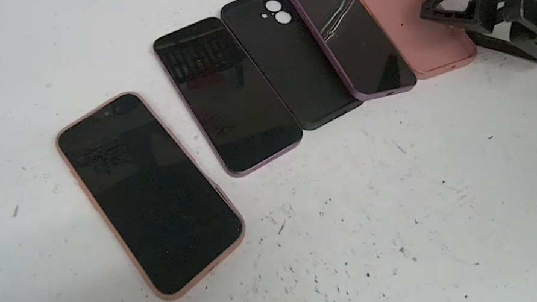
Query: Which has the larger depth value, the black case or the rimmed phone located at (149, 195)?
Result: the black case
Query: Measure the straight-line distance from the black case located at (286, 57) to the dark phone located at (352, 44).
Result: ~6.7 cm
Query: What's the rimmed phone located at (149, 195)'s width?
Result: ~7.2 cm
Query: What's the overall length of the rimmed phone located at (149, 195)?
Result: ~14.6 cm
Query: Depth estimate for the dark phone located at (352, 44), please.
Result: ~38.6 cm
